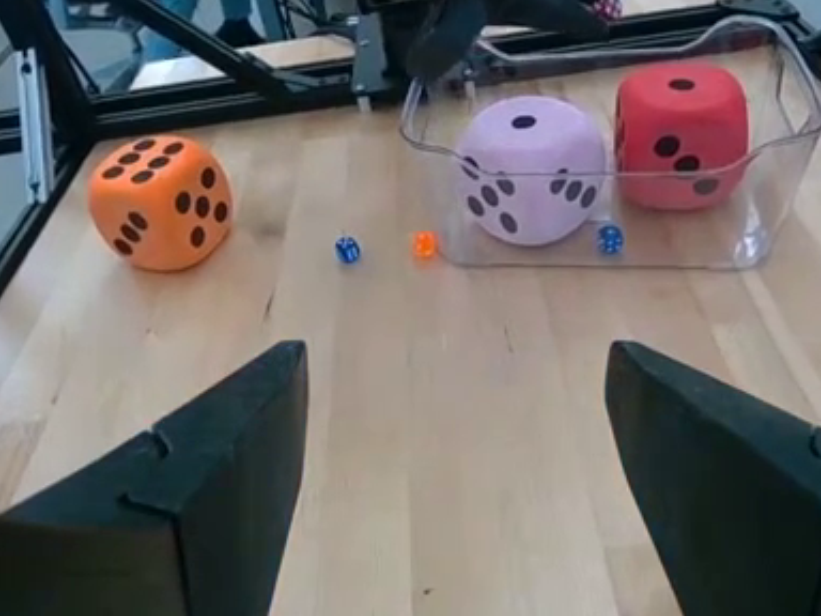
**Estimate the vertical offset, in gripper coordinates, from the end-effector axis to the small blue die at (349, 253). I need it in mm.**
You'd move 130mm down.

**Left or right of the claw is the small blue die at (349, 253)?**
Left.

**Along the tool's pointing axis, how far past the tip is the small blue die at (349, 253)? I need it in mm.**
It's 397mm.

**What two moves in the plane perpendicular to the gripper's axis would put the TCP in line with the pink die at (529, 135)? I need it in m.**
Go 0.075m to the right and 0.036m down.

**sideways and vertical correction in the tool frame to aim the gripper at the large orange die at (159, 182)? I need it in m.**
Move 0.188m to the left and 0.075m down.

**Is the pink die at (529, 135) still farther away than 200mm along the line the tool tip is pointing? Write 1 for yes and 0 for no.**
1

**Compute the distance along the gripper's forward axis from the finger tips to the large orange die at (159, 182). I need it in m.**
Approx. 0.396m.

